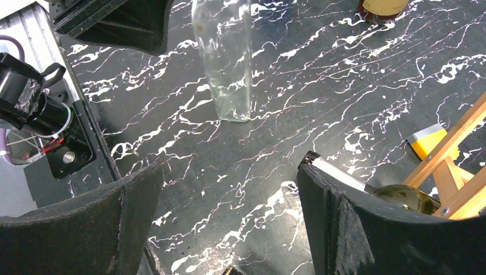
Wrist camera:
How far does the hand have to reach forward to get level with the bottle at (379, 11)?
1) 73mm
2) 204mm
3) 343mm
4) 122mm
3

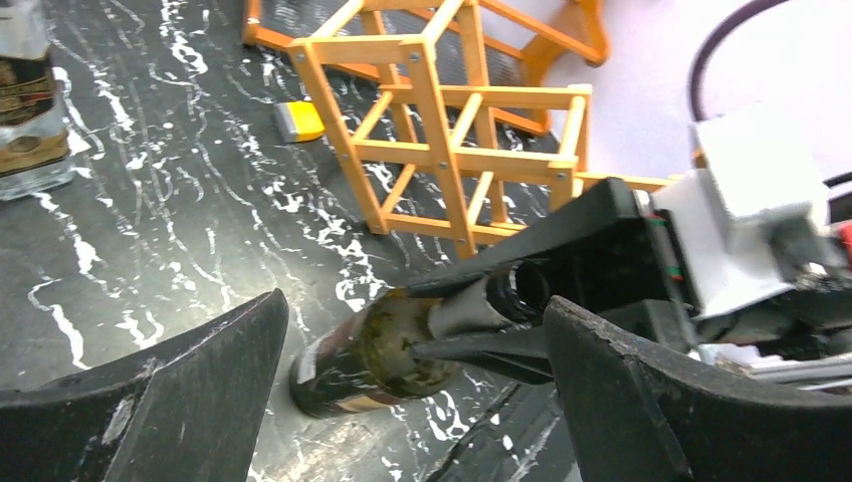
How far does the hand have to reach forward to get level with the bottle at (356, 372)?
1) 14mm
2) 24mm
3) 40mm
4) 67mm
3

